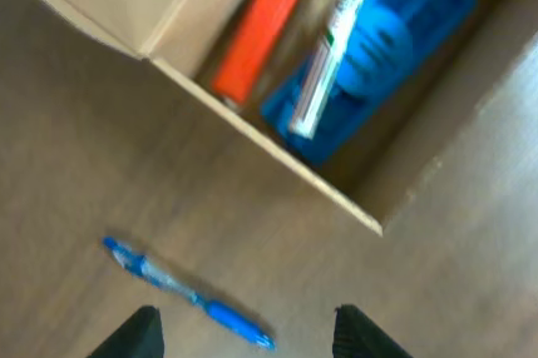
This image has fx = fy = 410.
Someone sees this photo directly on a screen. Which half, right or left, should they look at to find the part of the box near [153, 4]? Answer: Left
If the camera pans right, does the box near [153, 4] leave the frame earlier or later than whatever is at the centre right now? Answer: Earlier
